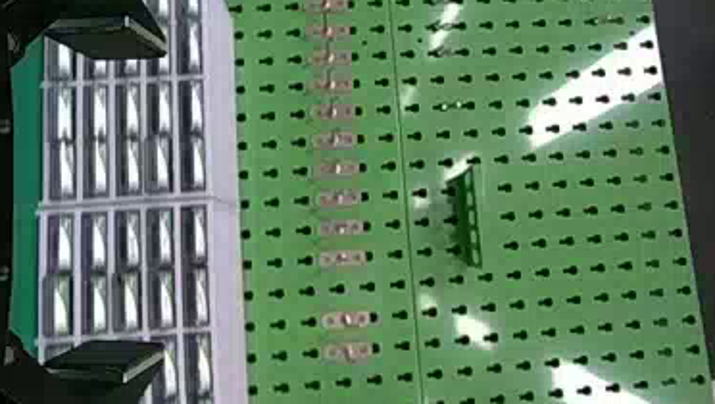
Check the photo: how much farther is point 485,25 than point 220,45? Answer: 124 mm more distance.
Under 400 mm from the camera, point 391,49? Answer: No.
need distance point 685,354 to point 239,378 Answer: I'd say 735 mm.
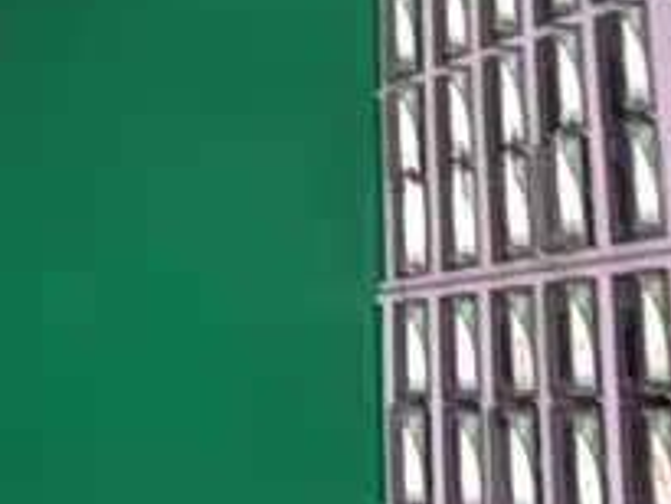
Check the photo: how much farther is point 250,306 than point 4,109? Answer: 90 mm more distance.
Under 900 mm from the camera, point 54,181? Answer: Yes.
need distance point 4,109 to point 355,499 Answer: I'd say 343 mm.
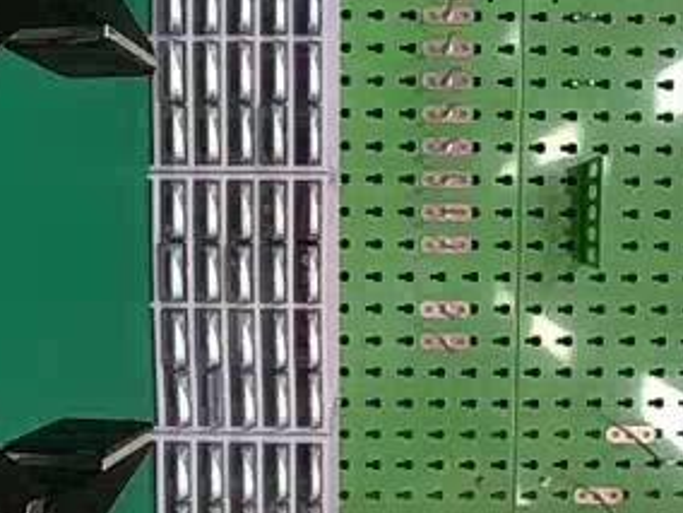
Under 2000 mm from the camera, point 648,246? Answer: Yes.
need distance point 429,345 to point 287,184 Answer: I'd say 339 mm.
